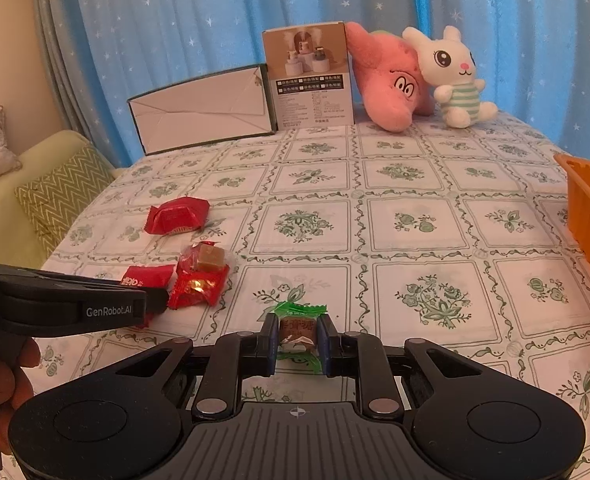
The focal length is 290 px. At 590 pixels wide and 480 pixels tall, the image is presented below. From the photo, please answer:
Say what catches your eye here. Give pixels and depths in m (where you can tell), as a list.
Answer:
- green-wrapped candy [300,329]: 0.132 m
- pink plush [388,85]: 0.414 m
- flat white carton [204,108]: 0.466 m
- white rabbit [455,77]: 0.368 m
- printed box [310,77]: 0.433 m
- orange basket [589,215]

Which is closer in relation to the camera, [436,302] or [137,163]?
[436,302]

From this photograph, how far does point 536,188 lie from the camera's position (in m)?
0.261

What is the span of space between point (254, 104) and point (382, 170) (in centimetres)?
25.7

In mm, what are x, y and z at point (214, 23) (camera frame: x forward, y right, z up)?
(663, -234, 630)

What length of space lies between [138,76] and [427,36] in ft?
3.264

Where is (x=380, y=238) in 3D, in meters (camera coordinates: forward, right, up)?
(0.240, 0.071, 0.002)

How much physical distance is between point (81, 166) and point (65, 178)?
0.088 meters

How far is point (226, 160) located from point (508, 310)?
395 millimetres

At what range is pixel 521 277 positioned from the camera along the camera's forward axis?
0.177 metres

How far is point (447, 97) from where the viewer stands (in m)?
0.386

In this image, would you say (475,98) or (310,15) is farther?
(310,15)

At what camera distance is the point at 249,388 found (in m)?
0.156

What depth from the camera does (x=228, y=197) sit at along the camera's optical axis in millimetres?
327

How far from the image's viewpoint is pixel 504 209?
0.242m

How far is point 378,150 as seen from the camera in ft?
1.217

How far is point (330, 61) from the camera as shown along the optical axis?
1.350 ft

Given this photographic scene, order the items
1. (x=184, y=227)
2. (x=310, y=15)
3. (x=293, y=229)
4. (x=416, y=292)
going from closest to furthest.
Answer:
(x=416, y=292) < (x=293, y=229) < (x=184, y=227) < (x=310, y=15)
